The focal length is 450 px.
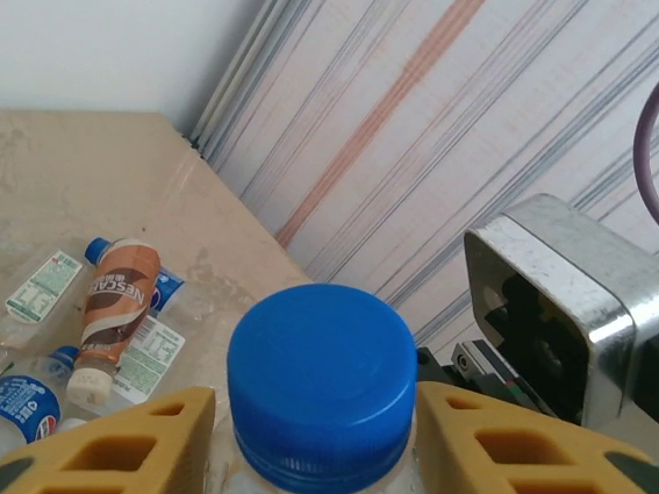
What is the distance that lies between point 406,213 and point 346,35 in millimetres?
298

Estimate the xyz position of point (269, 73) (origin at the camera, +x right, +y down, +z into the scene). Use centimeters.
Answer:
(-10.7, -30.7, 79.2)

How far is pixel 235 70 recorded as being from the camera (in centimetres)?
80.7

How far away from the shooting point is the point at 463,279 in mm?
709

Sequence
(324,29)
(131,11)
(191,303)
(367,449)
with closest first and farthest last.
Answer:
(367,449) < (191,303) < (131,11) < (324,29)

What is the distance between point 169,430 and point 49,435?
0.339m

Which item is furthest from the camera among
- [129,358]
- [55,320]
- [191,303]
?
[191,303]

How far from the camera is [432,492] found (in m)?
0.081

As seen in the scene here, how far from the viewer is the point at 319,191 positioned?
0.796 metres

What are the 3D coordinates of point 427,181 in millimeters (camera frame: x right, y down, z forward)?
(150, -101, 706)

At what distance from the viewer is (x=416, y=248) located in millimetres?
736

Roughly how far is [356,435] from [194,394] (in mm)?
35

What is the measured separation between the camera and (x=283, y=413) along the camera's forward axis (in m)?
0.067

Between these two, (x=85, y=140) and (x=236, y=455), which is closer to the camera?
(x=236, y=455)

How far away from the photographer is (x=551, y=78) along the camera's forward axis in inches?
23.55

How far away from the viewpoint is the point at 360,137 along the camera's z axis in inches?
29.11

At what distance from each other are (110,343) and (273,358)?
357 mm

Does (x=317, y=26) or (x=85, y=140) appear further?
(x=317, y=26)

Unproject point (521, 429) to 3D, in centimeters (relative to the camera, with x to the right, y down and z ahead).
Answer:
(2.9, 2.8, 7.1)

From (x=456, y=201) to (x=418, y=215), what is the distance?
6.2 cm

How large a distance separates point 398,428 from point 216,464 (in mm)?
37

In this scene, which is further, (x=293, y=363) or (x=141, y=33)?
(x=141, y=33)

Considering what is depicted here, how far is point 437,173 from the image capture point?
2.282 ft
